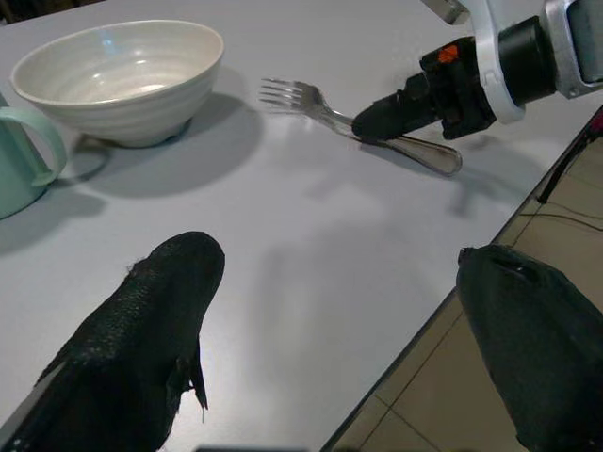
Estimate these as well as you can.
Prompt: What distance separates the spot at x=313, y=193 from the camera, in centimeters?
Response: In this image, the depth of the spot at x=313, y=193 is roughly 28.3 cm.

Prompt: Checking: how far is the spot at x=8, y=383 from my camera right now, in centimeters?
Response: The z-distance from the camera to the spot at x=8, y=383 is 19.5 cm.

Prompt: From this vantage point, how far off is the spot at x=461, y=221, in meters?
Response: In camera coordinates, the spot at x=461, y=221 has a depth of 0.259 m.

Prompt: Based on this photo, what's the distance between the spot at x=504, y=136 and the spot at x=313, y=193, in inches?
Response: Going straight from the spot at x=504, y=136 to the spot at x=313, y=193 covers 6.8 in.

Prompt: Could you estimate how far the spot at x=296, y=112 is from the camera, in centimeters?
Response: The spot at x=296, y=112 is at a depth of 35.4 cm.

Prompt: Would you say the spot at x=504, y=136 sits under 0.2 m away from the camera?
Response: No

